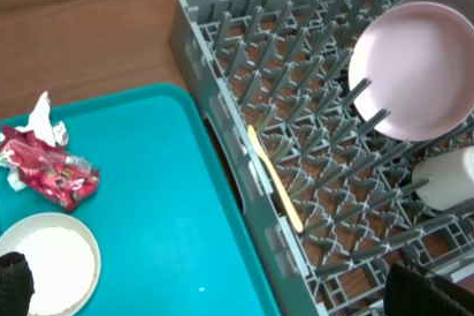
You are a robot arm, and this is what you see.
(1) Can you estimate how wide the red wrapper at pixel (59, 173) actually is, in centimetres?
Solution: Close to 5.9 cm.
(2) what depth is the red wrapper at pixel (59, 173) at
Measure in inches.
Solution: Somewhere near 17.5 in.
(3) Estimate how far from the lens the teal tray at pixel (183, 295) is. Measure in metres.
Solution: Somewhere near 0.456 m.
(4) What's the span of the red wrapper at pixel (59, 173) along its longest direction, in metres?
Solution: It's 0.116 m long.
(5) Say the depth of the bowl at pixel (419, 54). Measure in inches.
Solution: I'd estimate 20.4 in.
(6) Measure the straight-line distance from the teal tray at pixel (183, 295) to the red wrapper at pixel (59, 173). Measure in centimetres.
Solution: Just about 21.1 cm.
